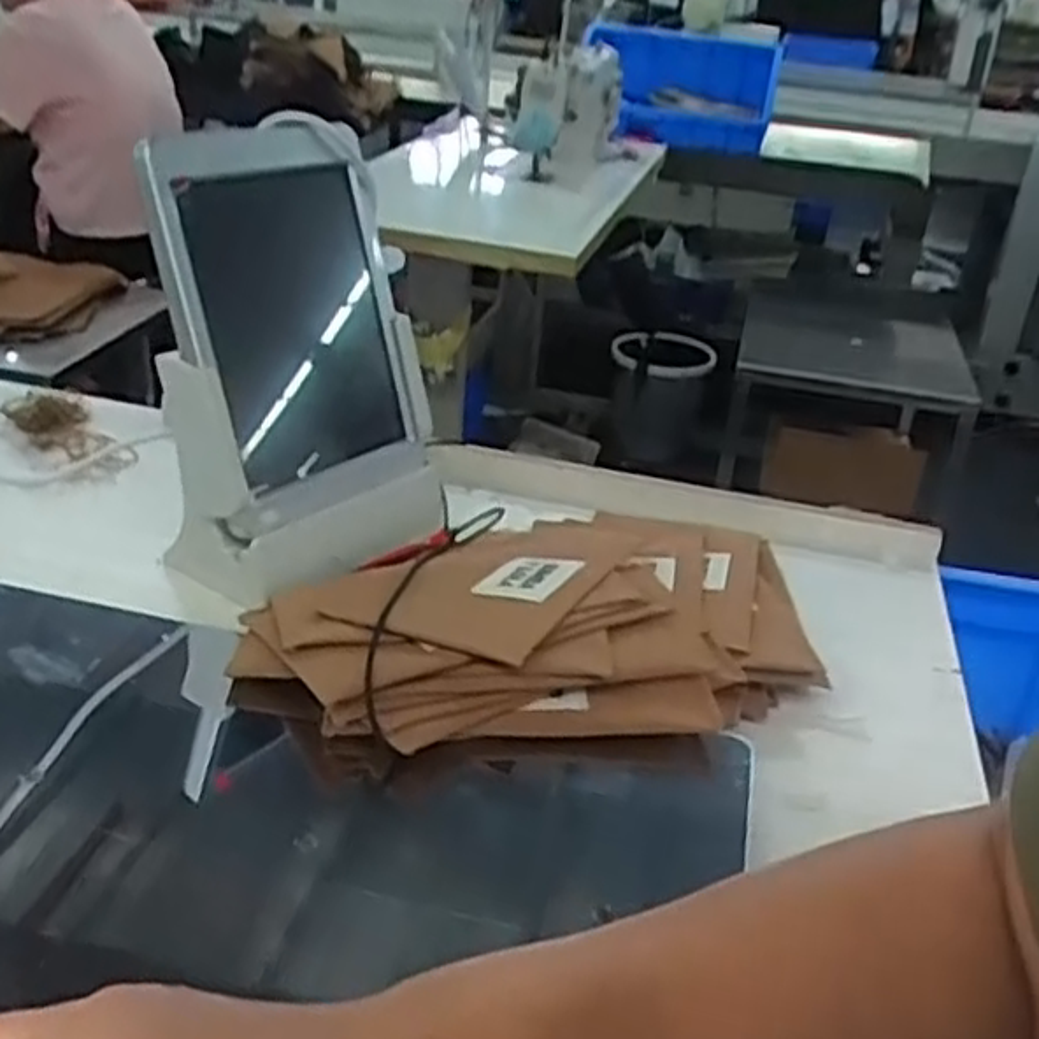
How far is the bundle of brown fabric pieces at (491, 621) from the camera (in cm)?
59.1
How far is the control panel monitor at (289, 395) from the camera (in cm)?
63.0
